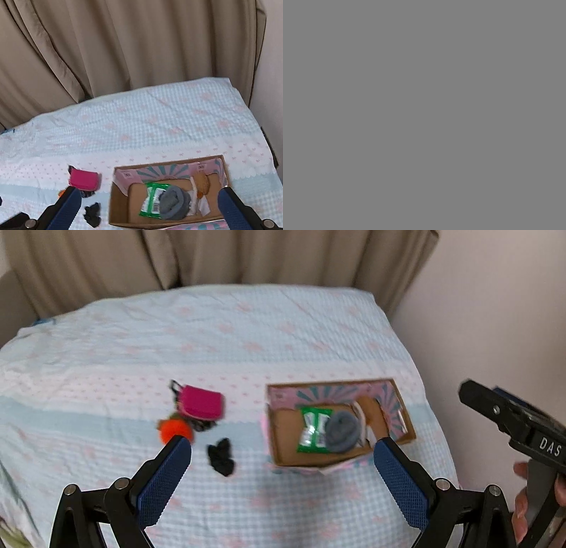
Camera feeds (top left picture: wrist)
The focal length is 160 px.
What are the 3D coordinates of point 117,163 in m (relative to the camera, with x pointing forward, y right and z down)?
(0.588, -0.091, 0.178)

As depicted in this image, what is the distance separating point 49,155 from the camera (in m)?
0.720

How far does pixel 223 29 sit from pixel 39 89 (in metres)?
1.165

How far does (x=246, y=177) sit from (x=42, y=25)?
115.5cm

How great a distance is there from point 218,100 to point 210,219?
52.2 centimetres

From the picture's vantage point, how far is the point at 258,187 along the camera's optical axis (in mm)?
365

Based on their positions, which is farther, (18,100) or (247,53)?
(18,100)

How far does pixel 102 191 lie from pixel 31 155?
569mm

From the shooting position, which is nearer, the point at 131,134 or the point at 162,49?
the point at 131,134

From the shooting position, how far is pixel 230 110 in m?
0.617

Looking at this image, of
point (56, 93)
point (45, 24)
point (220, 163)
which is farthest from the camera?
point (56, 93)

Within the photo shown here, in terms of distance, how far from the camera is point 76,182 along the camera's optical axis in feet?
1.612

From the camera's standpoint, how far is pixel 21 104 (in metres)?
1.060

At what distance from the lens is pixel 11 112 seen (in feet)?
3.738

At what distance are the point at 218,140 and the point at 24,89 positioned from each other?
1236mm

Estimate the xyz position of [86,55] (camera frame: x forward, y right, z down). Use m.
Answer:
(0.784, -0.287, -0.324)

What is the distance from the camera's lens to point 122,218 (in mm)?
388

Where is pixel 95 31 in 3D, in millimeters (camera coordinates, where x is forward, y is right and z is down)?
(725, -231, -432)

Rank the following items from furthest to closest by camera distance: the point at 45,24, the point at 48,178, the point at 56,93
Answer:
the point at 56,93, the point at 45,24, the point at 48,178

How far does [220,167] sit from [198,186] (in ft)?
0.272

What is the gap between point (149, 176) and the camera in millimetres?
461

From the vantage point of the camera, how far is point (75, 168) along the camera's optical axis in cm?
62.4

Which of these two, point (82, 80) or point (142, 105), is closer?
point (142, 105)
